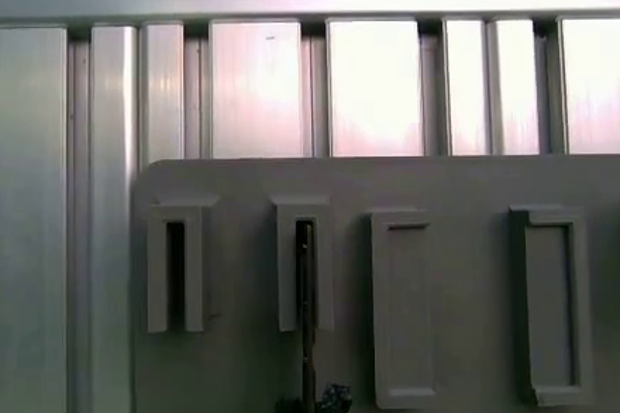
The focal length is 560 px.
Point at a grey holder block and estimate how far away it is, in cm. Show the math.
Pixel: (548, 241)
Opposite edges: (546, 206), (555, 405)
Size in the image = sqrt((555 - 546)^2 + (405 - 206)^2) = 199 px
True size ≈ 5.9 cm
Depth = focal length * true size / size in the image = 560 * 5.9 / 199 = 16.6 cm
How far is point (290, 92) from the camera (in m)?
0.18
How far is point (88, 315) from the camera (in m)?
0.18
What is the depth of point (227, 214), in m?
0.18
